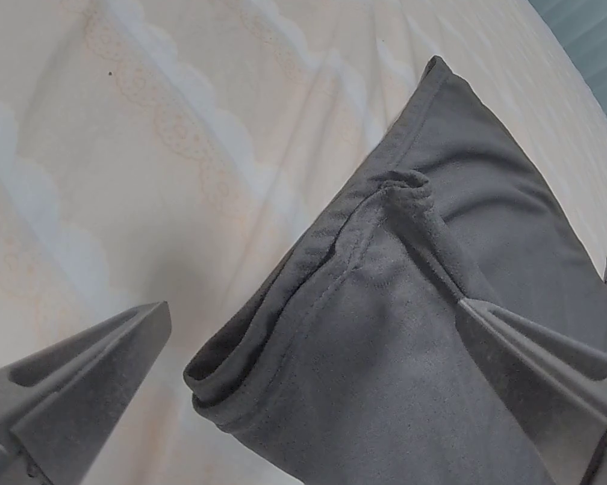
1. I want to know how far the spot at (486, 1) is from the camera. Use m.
0.394 meters
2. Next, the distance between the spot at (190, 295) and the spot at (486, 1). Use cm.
63.8 centimeters
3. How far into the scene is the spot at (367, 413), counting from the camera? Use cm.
12.8 centimeters
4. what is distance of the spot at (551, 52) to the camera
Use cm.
58.0 centimeters
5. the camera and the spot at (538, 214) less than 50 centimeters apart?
yes
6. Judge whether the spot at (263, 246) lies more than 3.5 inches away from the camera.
yes
